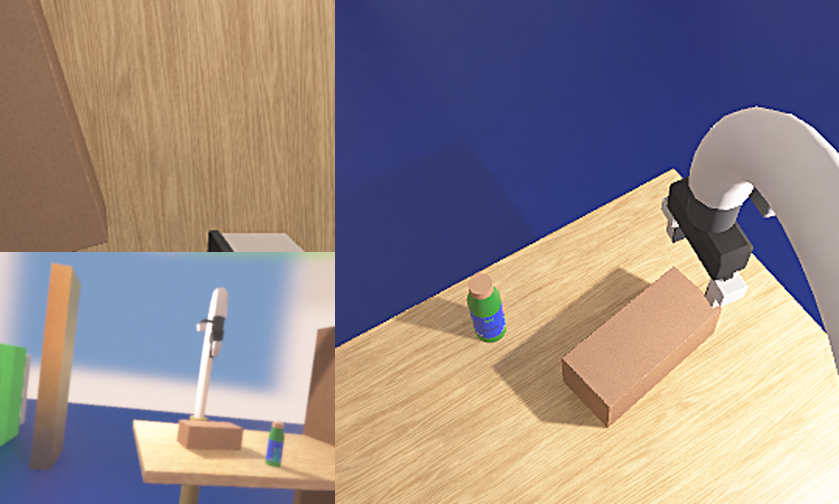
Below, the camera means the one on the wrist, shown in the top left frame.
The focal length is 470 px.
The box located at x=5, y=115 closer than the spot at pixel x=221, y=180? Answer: Yes.
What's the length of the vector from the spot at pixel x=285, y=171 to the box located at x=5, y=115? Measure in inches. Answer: 9.4 in.
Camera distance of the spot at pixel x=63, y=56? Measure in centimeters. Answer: 37.1 cm.
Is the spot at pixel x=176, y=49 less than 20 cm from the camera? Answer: No.
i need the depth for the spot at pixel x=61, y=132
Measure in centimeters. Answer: 30.9 cm.
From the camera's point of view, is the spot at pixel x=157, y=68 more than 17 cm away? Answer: Yes.
